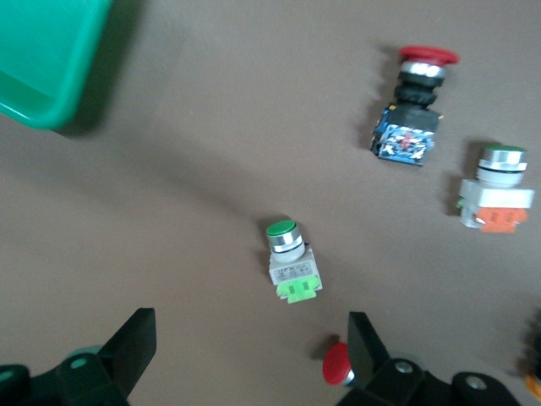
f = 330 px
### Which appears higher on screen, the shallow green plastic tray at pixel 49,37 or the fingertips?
The shallow green plastic tray at pixel 49,37 is higher in the picture.

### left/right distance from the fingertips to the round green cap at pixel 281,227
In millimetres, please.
That's 16 mm right.

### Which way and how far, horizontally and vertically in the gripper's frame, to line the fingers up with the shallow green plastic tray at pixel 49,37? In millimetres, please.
It's 153 mm left and 179 mm up in the gripper's frame.

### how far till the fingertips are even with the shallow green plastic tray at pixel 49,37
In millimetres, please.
Still 89 mm.

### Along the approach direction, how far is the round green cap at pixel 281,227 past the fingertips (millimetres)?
It's 104 mm.

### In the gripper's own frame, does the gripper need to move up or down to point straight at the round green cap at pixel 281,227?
For pointing at the round green cap at pixel 281,227, the required vertical shift in the end effector's frame is up.

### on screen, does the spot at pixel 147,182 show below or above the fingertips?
In the photo, the spot at pixel 147,182 is above the fingertips.

